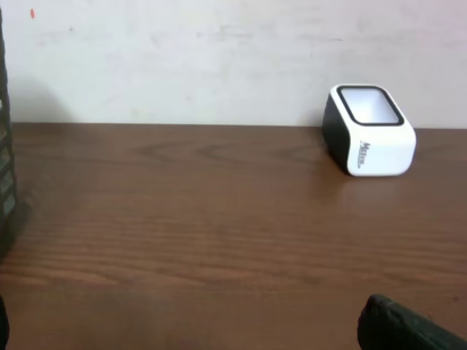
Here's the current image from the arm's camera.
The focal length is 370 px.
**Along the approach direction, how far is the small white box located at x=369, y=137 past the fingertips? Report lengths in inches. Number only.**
14.5

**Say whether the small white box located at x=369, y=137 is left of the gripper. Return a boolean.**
False

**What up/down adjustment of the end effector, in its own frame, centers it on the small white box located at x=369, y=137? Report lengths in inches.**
down: 3.1

